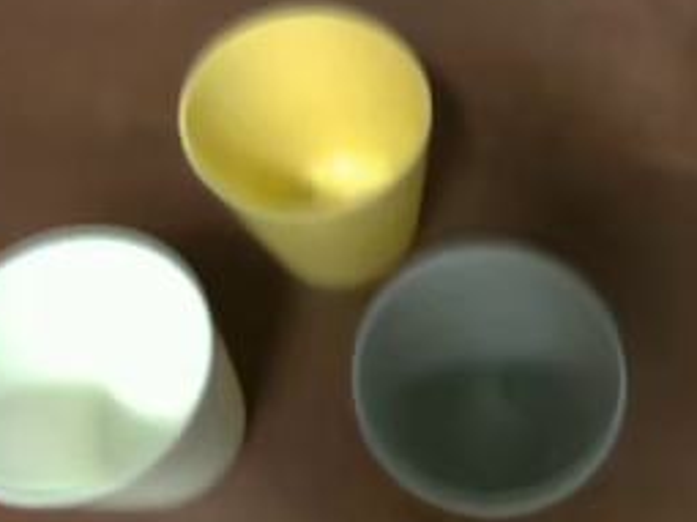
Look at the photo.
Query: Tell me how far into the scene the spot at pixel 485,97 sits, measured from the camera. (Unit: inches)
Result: 15.5 in
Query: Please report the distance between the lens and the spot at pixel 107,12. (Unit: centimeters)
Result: 43.7 cm
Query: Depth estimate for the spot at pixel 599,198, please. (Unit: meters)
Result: 0.364 m
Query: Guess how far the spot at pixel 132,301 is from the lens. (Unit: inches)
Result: 11.9 in
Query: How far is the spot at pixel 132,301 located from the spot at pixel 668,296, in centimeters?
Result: 19.8 cm
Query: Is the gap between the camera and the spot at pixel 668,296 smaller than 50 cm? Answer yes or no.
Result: Yes
